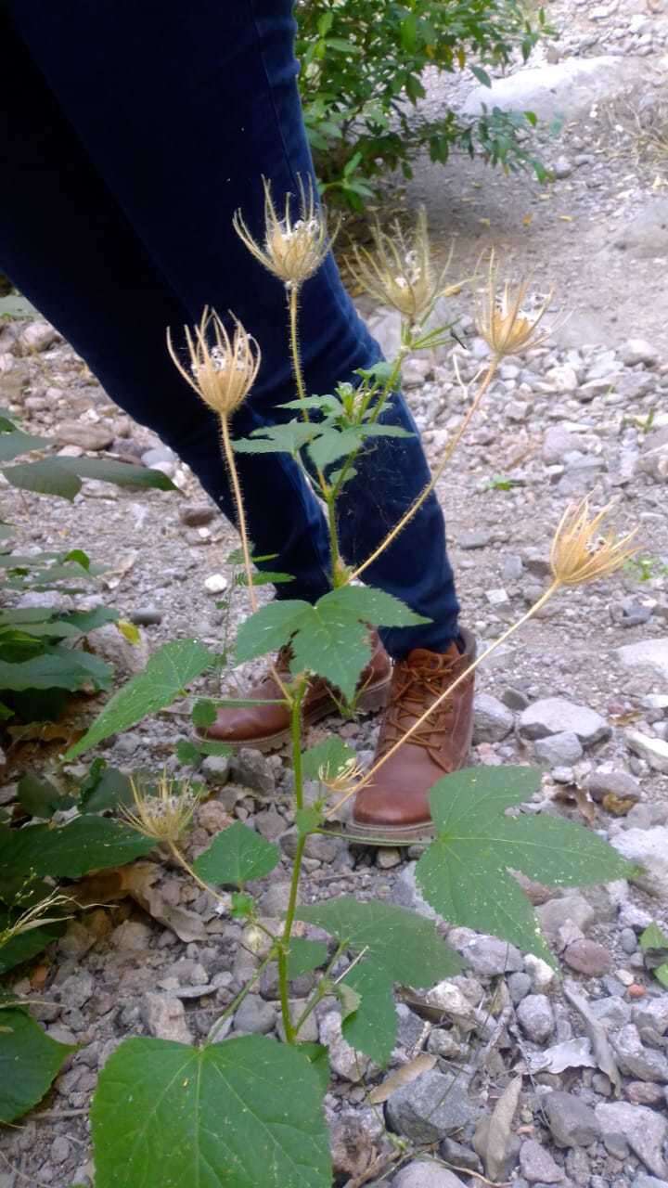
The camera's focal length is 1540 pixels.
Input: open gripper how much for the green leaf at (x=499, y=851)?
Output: 120 millimetres
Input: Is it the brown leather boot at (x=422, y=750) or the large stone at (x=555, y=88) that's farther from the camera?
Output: the large stone
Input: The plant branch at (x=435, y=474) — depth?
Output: 941 millimetres
